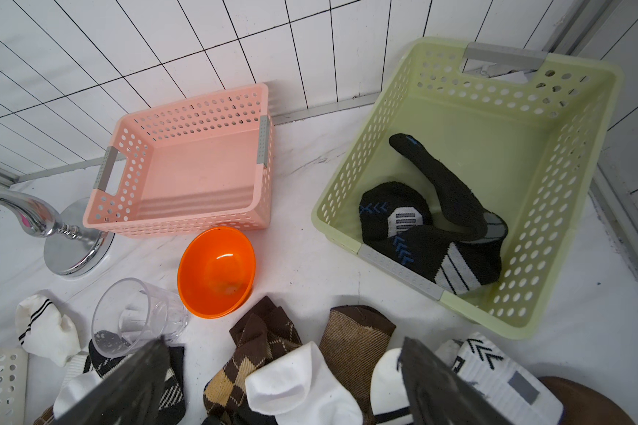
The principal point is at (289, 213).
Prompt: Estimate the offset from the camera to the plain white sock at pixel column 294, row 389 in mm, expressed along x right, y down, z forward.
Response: 12, 167, 250

